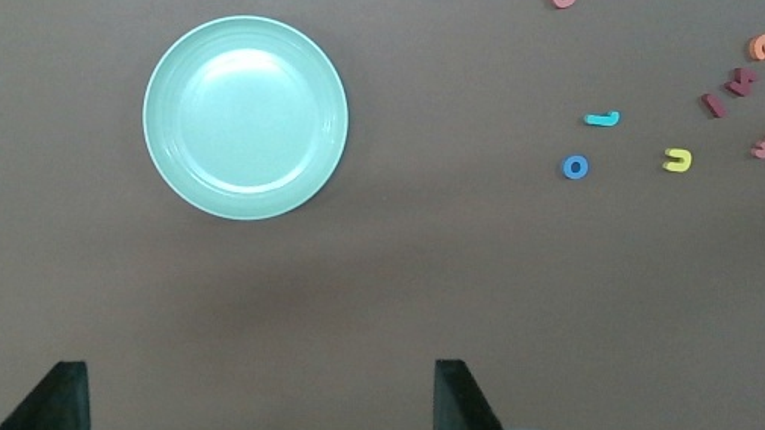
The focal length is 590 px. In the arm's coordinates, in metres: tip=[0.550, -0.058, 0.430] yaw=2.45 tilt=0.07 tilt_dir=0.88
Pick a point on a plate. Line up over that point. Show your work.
Plate: pixel (246, 112)
Where the gripper would land: (290, 144)
Offset right in the image ≈ -0.043 m
Offset up in the image ≈ 0.032 m
Image right, in the arm's axes = (cos(yaw), sin(yaw)) = (cos(2.45), sin(2.45)) = (-0.770, 0.638)
Image up, in the arm's axes = (-sin(yaw), cos(yaw)) = (-0.638, -0.770)
Move = offset right × image right + offset up × image up = -0.043 × (-0.770, 0.638) + 0.032 × (-0.638, -0.770) = (0.013, -0.052) m
New position = tip + move = (0.550, -0.058) + (0.013, -0.052) = (0.563, -0.110) m
Distance to move = √(0.013² + (-0.052)²) = 0.054 m
Lined up before moving (within 0.02 m)? 0.054 ≥ 0.02, so no
